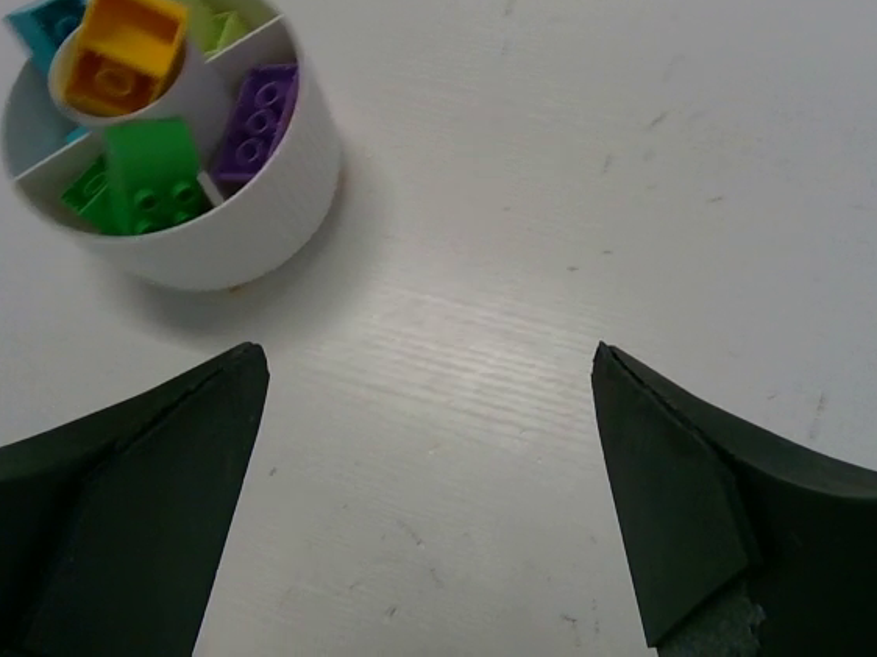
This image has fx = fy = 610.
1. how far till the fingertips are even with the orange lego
Something like 14.6 centimeters.
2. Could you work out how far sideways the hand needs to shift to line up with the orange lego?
Roughly 12.3 centimeters to the left for the orange lego.
